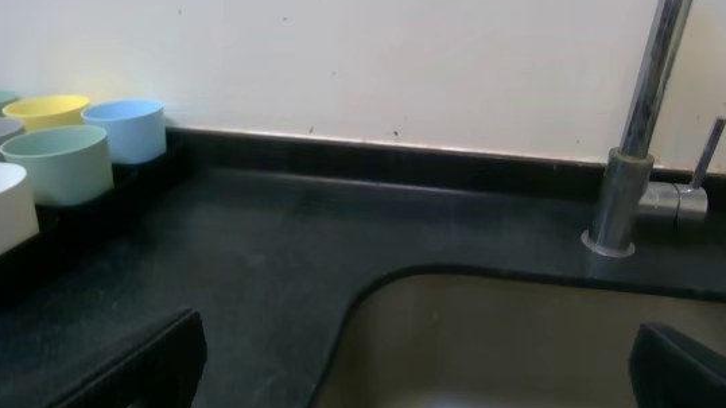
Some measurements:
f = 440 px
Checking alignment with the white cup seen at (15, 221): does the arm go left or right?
Left.
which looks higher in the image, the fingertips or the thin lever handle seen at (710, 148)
The thin lever handle seen at (710, 148).
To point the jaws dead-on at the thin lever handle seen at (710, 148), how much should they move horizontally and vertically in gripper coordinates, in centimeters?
Right 23.1 cm, down 6.8 cm.
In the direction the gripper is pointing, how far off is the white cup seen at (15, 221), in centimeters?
Approx. 18.7 cm.
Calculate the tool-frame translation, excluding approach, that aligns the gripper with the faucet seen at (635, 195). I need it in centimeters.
Right 17.2 cm, down 10.6 cm.
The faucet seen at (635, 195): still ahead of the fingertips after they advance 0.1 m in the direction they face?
Yes.
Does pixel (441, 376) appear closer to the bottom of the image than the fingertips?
Yes.
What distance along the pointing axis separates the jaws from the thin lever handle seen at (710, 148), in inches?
Approx. 10.3 in.
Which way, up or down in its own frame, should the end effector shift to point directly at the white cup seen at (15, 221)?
Down.
